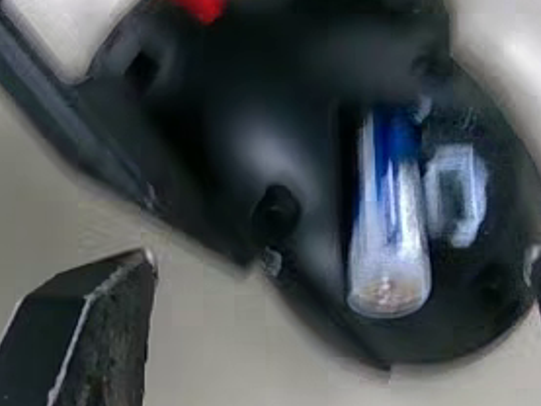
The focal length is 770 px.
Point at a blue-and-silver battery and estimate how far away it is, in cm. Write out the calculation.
Position in the image: (389, 260)
Edge pixels: (389, 108), (389, 317)
Size in the image = 317 - 108 = 209 px
Real size ≈ 4.0 cm
Depth = focal length × real size / size in the image = 770 × 4.0 / 209 = 14.7 cm
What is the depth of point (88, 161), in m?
0.14
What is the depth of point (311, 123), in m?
0.15
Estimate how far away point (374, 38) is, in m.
0.15
